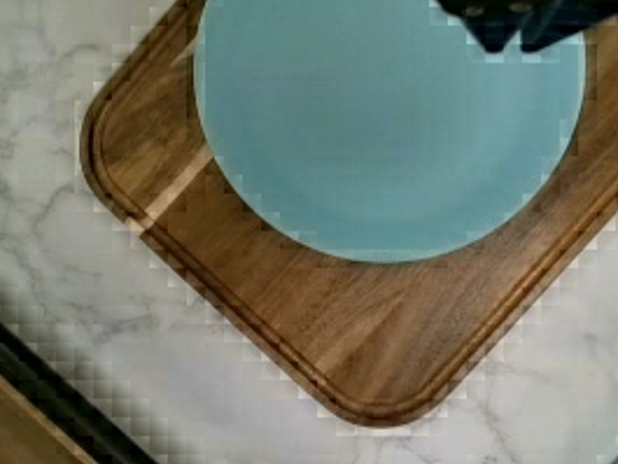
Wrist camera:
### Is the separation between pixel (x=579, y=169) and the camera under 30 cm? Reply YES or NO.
NO

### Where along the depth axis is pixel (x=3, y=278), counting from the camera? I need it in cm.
The camera is 53.2 cm from pixel (x=3, y=278).

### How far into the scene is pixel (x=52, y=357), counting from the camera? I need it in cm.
It's roughly 52.5 cm from the lens.

